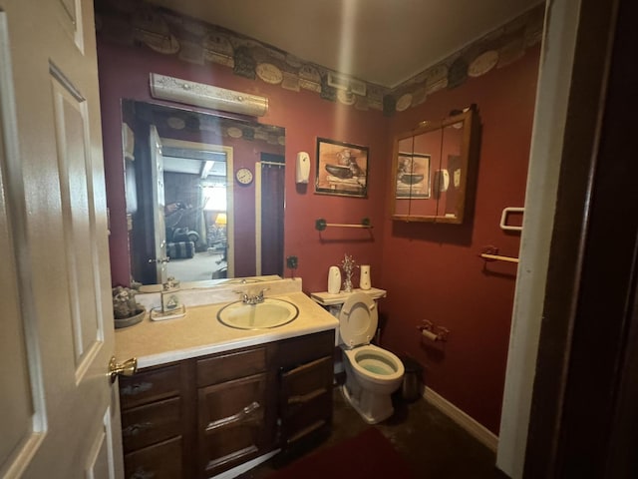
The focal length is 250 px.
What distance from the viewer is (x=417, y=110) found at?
194 cm

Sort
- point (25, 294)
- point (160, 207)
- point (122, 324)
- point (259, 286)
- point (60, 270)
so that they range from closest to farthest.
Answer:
point (25, 294) < point (60, 270) < point (122, 324) < point (160, 207) < point (259, 286)

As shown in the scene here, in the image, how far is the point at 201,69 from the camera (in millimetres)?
1506

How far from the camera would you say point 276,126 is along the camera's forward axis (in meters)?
1.75

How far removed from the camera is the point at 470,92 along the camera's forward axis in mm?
1597

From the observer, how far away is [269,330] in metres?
1.29

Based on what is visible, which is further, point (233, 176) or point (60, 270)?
point (233, 176)

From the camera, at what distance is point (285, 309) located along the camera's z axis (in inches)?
64.0

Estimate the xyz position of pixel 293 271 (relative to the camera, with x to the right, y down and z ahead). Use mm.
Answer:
(-199, 253, 1922)

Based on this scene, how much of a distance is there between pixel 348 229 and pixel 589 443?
183 cm

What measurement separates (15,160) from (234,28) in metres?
1.67

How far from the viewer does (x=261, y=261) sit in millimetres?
1812

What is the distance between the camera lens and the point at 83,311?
56cm

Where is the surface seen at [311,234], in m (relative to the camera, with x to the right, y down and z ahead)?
(-0.06, -0.04, 1.97)

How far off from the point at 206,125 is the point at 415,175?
1507mm

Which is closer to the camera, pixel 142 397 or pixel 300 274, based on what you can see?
pixel 142 397

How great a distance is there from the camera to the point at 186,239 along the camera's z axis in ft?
5.11

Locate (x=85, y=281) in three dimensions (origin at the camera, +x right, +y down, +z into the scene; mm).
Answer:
(-553, 100, 582)

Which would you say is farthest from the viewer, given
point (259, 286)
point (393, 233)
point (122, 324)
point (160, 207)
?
point (393, 233)

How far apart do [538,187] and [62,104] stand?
0.90 meters

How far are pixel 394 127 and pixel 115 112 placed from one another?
1.96m

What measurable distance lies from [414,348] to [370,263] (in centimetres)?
78
